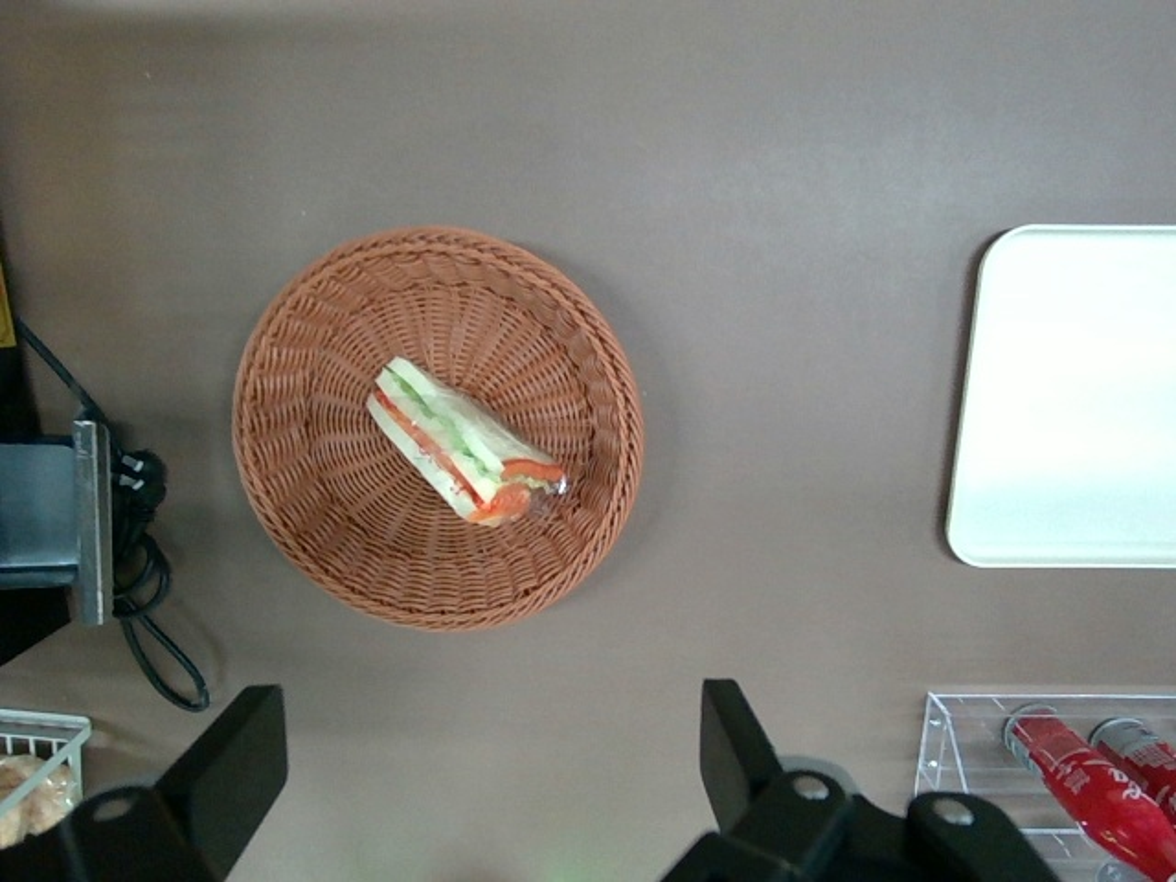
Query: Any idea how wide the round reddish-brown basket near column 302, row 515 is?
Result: Around 299 mm, I'd say.
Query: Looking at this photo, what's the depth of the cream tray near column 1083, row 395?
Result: Looks like 557 mm.
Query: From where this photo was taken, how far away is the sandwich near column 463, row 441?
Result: 486 mm.
